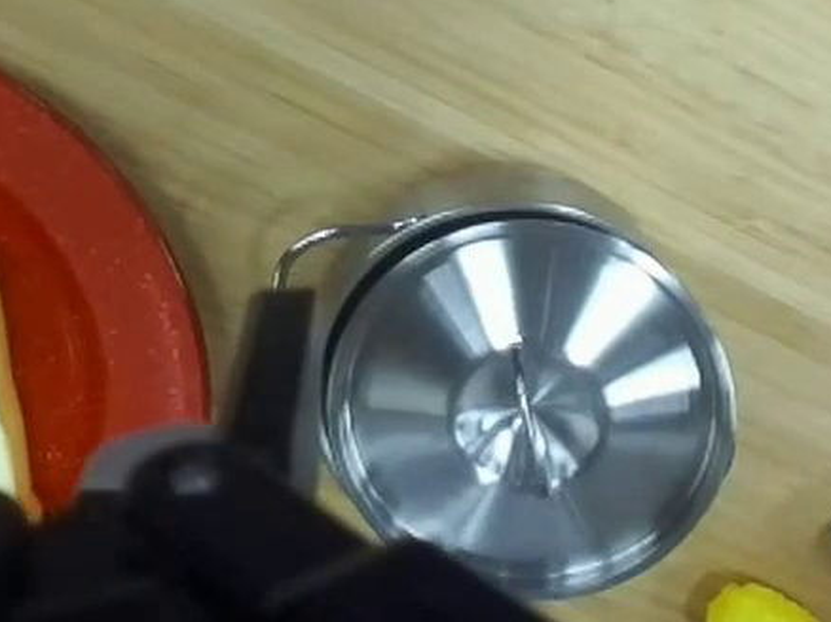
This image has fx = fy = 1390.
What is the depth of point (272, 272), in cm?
46.4
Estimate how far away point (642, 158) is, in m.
0.455
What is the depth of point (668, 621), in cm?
51.7
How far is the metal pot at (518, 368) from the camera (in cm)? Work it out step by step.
Physical size ≈ 13.7 cm
Edges: (428, 185), (603, 586)
Apparent size = √((603 − 428)² + (586 − 185)²) = 438 px
Distance = focal length × physical size ÷ apparent size = 1390 × 13.7 ÷ 438 = 43.5 cm
